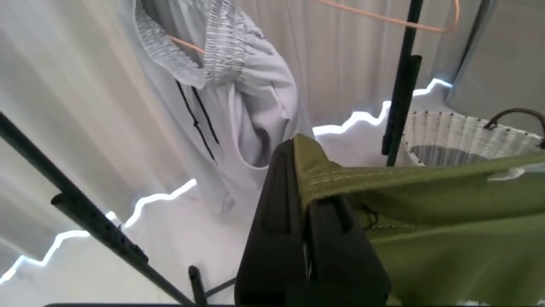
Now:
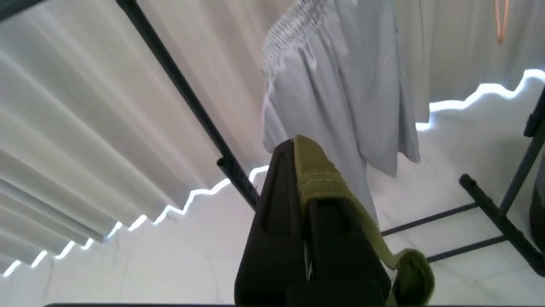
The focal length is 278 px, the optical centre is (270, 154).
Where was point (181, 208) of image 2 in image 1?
[40, 259]
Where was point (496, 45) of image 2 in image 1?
[360, 79]
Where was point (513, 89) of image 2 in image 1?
[377, 117]
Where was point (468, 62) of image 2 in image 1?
[342, 92]
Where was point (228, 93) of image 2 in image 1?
[100, 115]
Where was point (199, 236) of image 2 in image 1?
[64, 293]
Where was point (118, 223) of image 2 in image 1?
out of view
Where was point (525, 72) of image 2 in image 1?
[384, 103]
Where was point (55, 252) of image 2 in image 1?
out of view
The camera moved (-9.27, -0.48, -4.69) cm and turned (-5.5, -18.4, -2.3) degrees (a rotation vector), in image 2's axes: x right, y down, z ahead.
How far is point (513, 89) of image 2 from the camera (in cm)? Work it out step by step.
Match in image 1: (377, 117)
Lens distortion: small
With the camera's turn undone = (377, 117) rotated by (5.5, 18.4, 2.3) degrees = (505, 86)
Disparity in x = 505 − 513 = -8 px, too small to triangulate
Depth by eye ≈ 132.5 cm
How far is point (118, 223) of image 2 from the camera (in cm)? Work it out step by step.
Match in image 1: out of view, so can't triangulate
Depth by eye ≈ 159.8 cm
